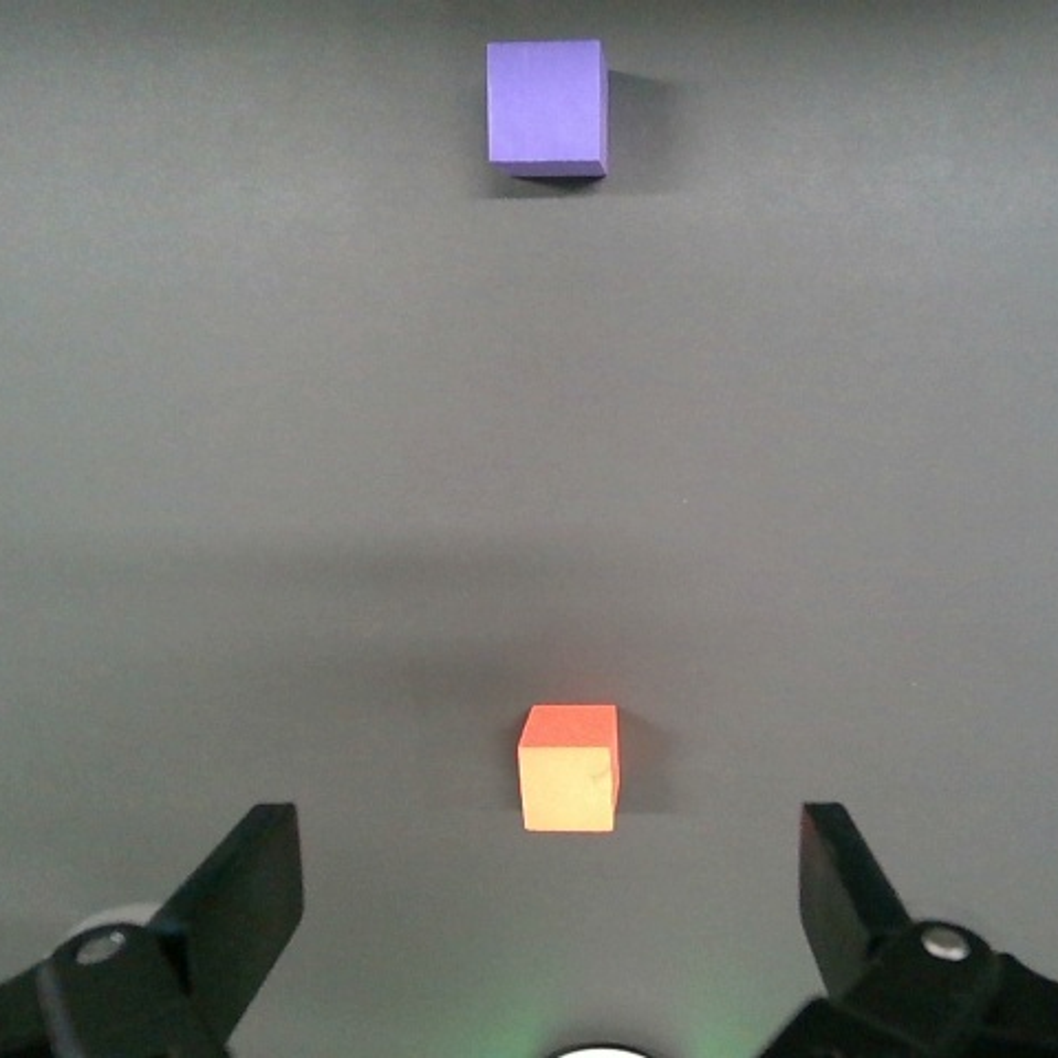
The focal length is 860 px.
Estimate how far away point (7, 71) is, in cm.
53.7
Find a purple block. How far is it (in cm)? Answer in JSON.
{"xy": [547, 102], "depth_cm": 46.1}
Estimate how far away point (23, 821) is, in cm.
67.9
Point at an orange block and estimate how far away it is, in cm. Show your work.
Pixel: (569, 770)
Edge pixels: (568, 704), (568, 832)
Apparent size = 832 - 704 = 128 px
True size: about 8.5 cm
Depth = focal length * true size / apparent size = 860 * 8.5 / 128 = 57.1 cm
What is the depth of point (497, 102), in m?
0.463
